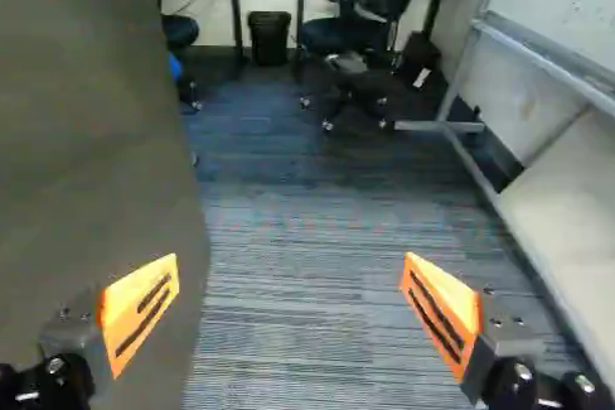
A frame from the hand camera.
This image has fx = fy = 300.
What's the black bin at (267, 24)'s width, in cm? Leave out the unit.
30.7
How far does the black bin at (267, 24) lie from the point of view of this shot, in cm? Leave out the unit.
252.2
